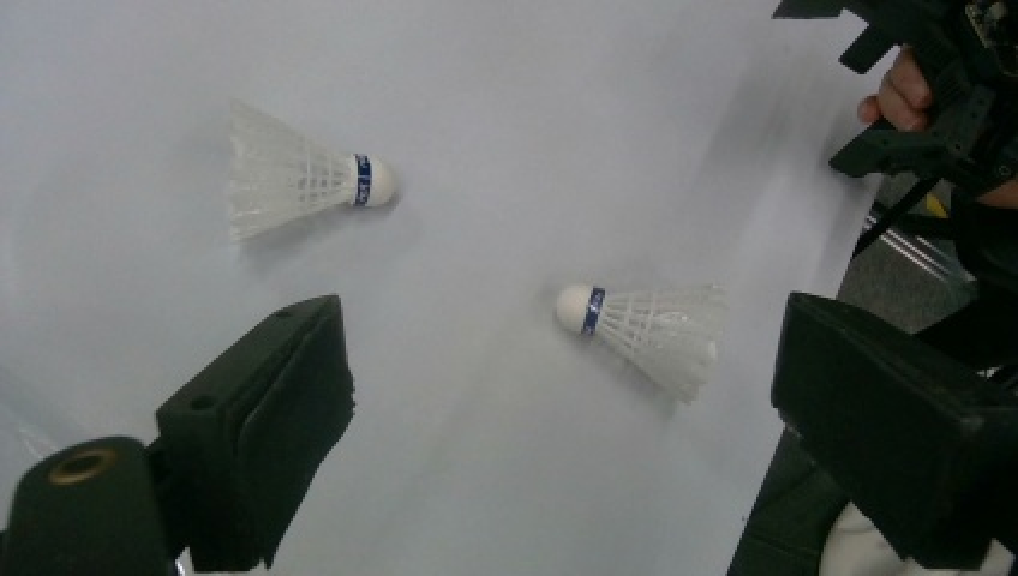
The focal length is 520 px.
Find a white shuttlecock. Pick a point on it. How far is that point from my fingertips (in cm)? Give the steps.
Where the fingertips would meet: at (554, 323), depth: about 11.4 cm
White shuttlecock: at (294, 176), depth: about 23.2 cm
Ahead = object depth - fingertip depth = 23.2 - 11.4 = 11.8 cm
Right of the fingertips: about -10.6 cm
Down from the fingertips: about -5.8 cm
Total distance = sqrt(ahead^2 + right^2 + down^2) = sqrt(11.8^2 + (-10.6)^2 + (-5.8)^2) = 16.9 cm
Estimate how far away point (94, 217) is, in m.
0.24
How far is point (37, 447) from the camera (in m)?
0.21
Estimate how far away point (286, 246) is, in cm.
26.2
